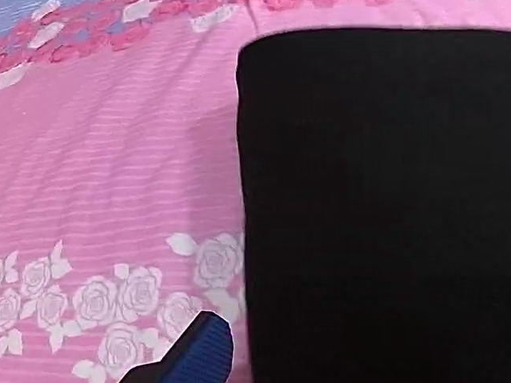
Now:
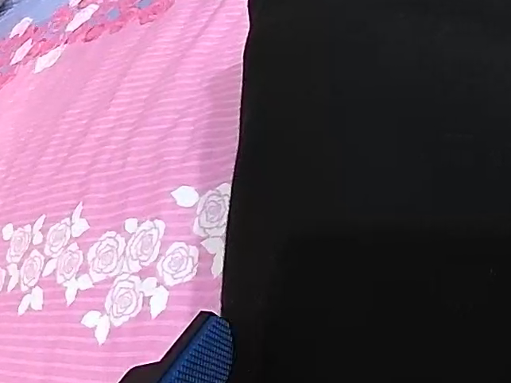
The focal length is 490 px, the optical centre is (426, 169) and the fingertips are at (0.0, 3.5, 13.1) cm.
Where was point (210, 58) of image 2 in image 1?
[196, 97]
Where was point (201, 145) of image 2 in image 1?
[194, 191]
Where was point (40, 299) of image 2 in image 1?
[19, 343]
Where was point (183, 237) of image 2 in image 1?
[183, 287]
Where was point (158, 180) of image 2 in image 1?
[151, 225]
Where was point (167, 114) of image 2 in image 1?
[153, 153]
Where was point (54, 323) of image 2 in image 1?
[38, 371]
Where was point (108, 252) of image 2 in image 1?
[97, 298]
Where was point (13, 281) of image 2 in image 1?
out of view
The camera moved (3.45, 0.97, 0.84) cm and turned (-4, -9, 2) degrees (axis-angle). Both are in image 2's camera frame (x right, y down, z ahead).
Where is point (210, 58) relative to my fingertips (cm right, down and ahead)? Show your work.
Match in image 1: (196, 97)
Lens distortion: large, but it mostly cancels out here
Without the rotation = (196, 97) rotated by (4, 9, -2) degrees = (279, 73)
Disparity in x = 279 - 210 = 69 px
Pixels from centre = 279 - 426 = -147 px
Depth = (focal length * move right - pixels from centre * move ahead) / disparity = (490 * 3.45 - (-147) * 0.84) / 69 = (1690.5 - (-123.48)) / 69 = 1813.98 / 69 = 26.3 cm
Right of the camera ~ -12.6 cm
Down from the camera ~ -6.5 cm
From the fingertips = (right, down, depth) - fingertips = (-12.6, -6.5, 26.3) - (0.0, 3.5, 13.1) = (-12.6, -10.0, 13.2) cm
Between the fingers? no
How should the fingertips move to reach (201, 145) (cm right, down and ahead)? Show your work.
Match in image 1: (194, 191)
Lens distortion: large, but it mostly cancels out here
Without the rotation = (194, 191) rotated by (4, 9, -2) degrees = (283, 163)
Disparity in x = 283 - 201 = 82 px
Pixels from centre = 283 - 426 = -143 px
Depth = (focal length * move right - pixels from centre * move ahead) / disparity = (490 * 3.45 - (-143) * 0.84) / 82 = (1690.5 - (-120.12)) / 82 = 1810.62 / 82 = 22.1 cm
Right of the camera ~ -11.0 cm
Down from the camera ~ -1.2 cm
From the fingertips = (right, down, depth) - fingertips = (-11.0, -1.2, 22.1) - (0.0, 3.5, 13.1) = (-11.0, -4.7, 9.0) cm
Between the fingers? no
